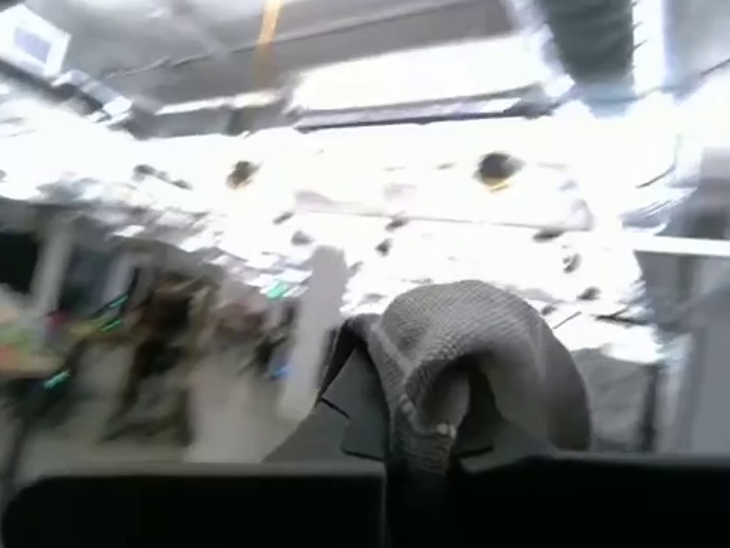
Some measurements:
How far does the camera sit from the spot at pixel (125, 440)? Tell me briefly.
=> The range from the camera to the spot at pixel (125, 440) is 434.1 centimetres.
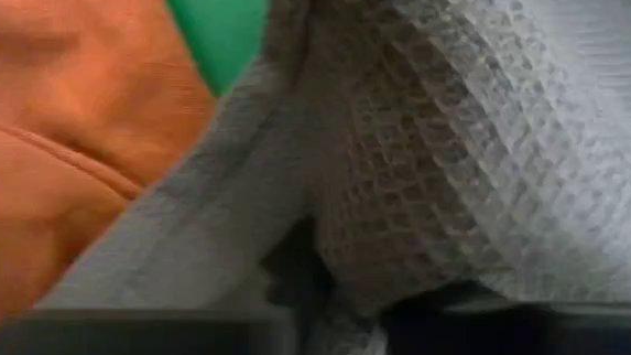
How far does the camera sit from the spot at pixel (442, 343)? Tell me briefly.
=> The range from the camera to the spot at pixel (442, 343) is 6.2 centimetres.
